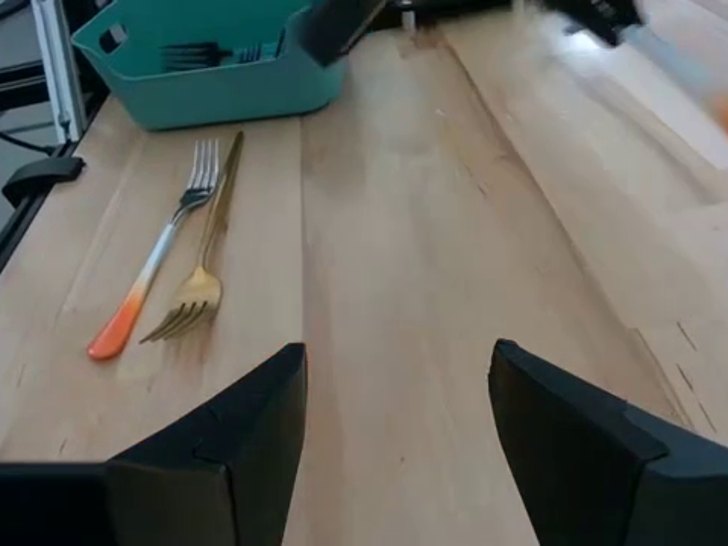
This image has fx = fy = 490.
<question>is the orange-handled fork at pixel (150, 273) more right than the gripper fingers
(A) Yes
(B) No</question>
<answer>B</answer>
<question>Say whether the gold fork at pixel (202, 258) is left of the gripper.
(A) Yes
(B) No</question>
<answer>A</answer>
